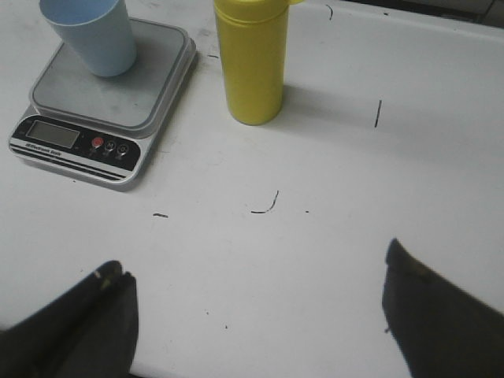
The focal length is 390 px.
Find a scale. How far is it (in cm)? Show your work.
Position in the image: (90, 127)
Opposite edges: (45, 67), (163, 122)
Apparent size = sqrt((163 - 45)^2 + (122 - 67)^2) = 130 px
Real size: about 14.7 cm
Distance = focal length * real size / apparent size = 390 * 14.7 / 130 = 44.1 cm
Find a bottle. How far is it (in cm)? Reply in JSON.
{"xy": [250, 25], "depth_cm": 30.6}
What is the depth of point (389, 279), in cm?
11.1
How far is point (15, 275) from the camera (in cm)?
36.9
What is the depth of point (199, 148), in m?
0.42
